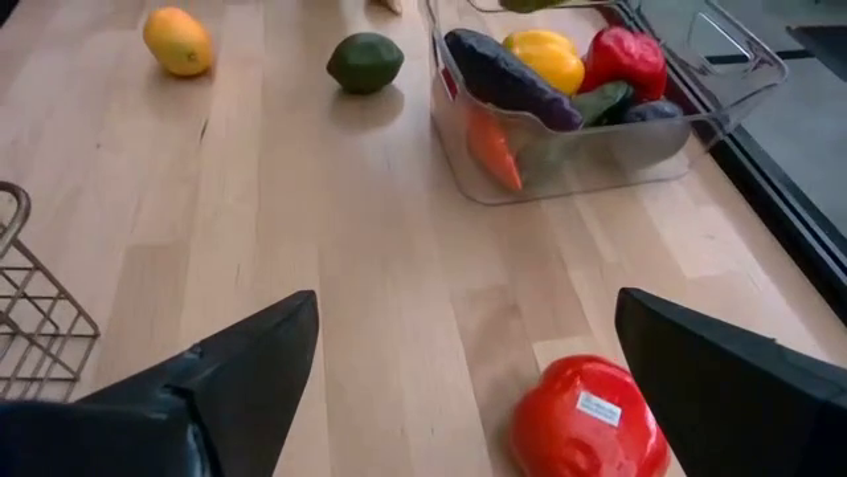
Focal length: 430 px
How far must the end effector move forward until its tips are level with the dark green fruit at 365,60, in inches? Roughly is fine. Estimated 14 in.
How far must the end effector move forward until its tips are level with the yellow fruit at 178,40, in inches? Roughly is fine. Estimated 14 in.
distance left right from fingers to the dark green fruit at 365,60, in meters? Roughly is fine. Should be 0.06 m to the left.
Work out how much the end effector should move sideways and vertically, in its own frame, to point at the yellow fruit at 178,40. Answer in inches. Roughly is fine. You'd move 10 in to the left and 4 in up.
